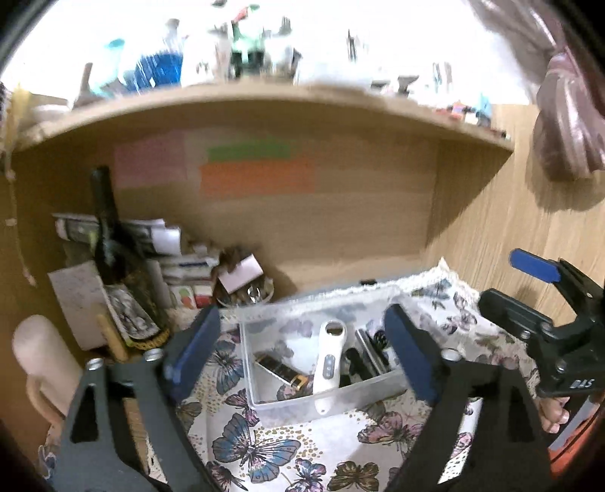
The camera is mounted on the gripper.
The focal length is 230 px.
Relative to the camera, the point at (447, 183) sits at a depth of 45 centimeters.
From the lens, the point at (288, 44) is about 23 centimeters away.
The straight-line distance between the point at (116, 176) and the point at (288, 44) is 36 centimeters.
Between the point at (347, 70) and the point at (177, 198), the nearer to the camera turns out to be the point at (347, 70).
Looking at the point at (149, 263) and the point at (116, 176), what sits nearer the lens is the point at (149, 263).
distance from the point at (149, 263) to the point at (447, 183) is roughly 60 centimeters
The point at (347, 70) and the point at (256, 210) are 30 centimeters apart.
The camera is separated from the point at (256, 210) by 42 centimeters.
